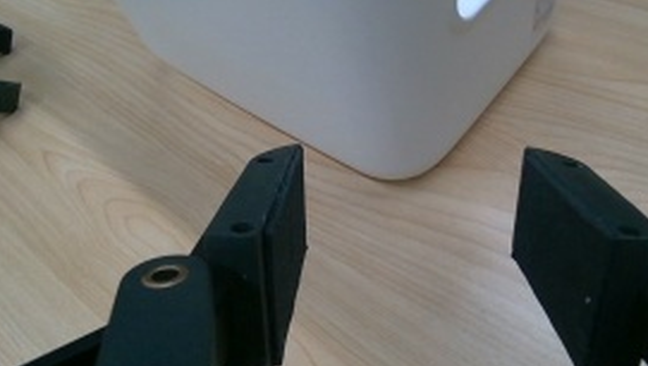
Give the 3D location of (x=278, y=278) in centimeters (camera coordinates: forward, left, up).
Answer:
(8.1, 0.7, -1.5)

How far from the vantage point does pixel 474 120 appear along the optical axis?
269 millimetres

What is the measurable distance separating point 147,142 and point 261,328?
0.286 m

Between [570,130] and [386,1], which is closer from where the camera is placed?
[386,1]

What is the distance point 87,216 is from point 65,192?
29 mm

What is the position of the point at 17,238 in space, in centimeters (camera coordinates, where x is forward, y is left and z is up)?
(32.1, 17.9, -3.2)

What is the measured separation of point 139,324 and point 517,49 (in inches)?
9.91

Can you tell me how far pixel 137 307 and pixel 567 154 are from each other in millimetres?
243

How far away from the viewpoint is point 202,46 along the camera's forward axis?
28.4 cm

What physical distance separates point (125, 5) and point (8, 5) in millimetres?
254

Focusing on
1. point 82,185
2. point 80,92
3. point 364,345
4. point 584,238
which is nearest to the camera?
point 584,238

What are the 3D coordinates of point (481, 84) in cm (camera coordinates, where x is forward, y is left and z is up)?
(25.0, -7.8, 4.8)

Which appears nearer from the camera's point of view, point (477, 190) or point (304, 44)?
point (304, 44)

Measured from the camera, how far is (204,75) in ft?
1.050

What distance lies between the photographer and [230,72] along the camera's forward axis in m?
0.285

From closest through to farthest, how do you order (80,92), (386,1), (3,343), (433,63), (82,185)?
(386,1), (433,63), (3,343), (82,185), (80,92)

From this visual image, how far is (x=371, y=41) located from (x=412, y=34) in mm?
15

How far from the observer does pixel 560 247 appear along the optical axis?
84mm

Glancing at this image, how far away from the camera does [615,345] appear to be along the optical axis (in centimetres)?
7.5

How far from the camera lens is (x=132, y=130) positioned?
35.2cm

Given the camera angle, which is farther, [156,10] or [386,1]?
[156,10]

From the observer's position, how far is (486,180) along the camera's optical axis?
10.23 inches

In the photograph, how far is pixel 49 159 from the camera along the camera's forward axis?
355mm
